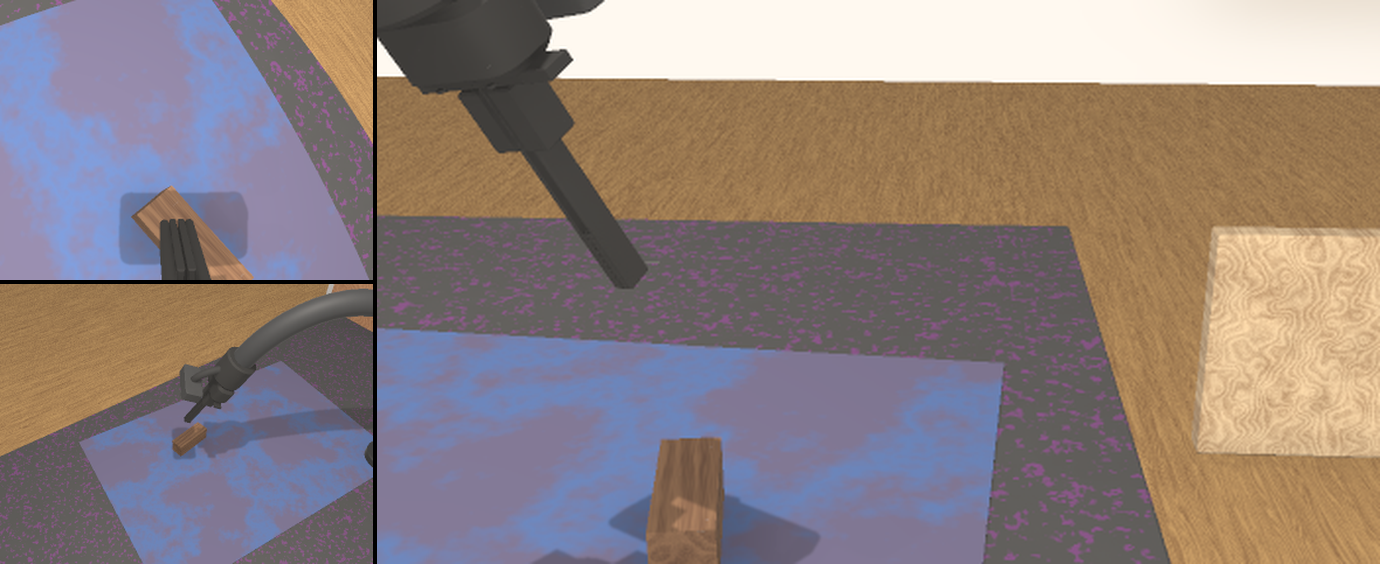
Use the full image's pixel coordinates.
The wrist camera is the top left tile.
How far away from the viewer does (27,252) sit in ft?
0.684

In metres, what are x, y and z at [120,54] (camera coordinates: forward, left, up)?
(0.270, 0.056, 0.073)

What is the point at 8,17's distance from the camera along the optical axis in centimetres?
25.1

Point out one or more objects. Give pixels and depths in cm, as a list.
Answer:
- block (213,248): 21.4 cm

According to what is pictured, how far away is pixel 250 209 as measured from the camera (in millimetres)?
264

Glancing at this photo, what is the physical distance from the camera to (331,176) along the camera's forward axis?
0.297 m

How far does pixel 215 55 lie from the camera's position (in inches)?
11.66

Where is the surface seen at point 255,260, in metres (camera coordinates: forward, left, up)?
(0.254, -0.056, -0.098)

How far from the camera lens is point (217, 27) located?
0.306 metres

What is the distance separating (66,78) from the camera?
0.251m

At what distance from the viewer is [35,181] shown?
224 millimetres
